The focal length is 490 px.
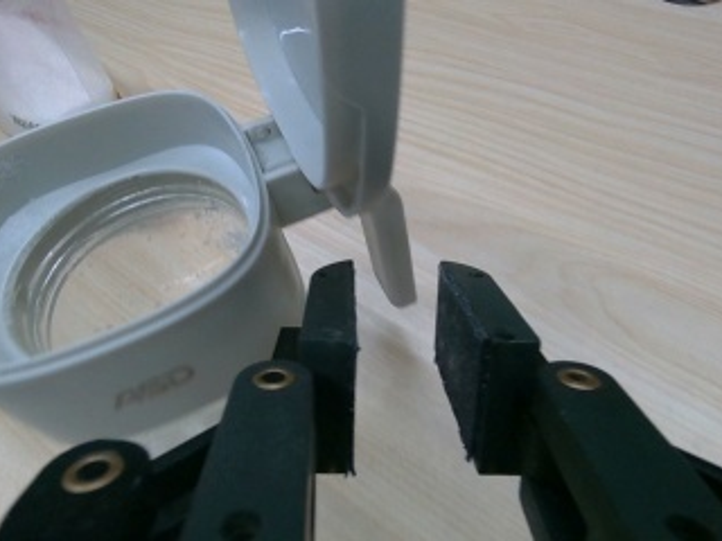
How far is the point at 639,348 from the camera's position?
0.183 metres

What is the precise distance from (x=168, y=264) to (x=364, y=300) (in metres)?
0.095

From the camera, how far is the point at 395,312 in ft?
0.663

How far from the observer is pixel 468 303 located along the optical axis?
0.087 meters

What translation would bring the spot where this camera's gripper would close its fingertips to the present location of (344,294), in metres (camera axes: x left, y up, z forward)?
(0.010, 0.002, -0.022)

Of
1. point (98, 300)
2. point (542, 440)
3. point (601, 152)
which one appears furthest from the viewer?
point (601, 152)

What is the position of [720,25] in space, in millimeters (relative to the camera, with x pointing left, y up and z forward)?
(-217, 148, 296)

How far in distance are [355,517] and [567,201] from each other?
16.4 cm

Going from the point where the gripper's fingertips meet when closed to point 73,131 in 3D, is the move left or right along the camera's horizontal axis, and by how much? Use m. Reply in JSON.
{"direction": "left", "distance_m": 0.083}

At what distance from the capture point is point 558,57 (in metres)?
0.293

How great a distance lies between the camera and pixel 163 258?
0.231 m

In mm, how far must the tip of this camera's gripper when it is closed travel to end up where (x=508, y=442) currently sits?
43

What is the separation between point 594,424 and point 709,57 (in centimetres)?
31.0

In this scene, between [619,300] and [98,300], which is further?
[98,300]

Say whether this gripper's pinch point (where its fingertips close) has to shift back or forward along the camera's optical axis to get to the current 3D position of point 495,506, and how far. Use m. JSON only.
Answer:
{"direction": "forward", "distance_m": 0.045}

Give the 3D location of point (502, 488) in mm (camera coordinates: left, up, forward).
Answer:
(-46, -71, 160)

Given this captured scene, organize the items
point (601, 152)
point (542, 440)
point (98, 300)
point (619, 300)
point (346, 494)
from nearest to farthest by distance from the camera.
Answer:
point (542, 440), point (346, 494), point (619, 300), point (98, 300), point (601, 152)

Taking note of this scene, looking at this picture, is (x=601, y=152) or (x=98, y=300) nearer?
(x=98, y=300)

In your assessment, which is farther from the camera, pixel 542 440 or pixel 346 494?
pixel 346 494

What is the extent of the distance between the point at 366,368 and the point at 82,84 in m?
0.151

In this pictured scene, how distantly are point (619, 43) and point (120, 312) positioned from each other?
1.033 feet

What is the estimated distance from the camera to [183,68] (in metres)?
0.326

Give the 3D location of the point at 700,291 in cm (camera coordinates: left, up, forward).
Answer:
(-13.4, -0.9, 19.5)

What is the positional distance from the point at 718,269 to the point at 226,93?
0.276 m

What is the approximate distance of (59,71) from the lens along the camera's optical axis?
175 millimetres

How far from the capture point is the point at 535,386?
2.88 inches

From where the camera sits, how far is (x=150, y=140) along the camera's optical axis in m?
0.138
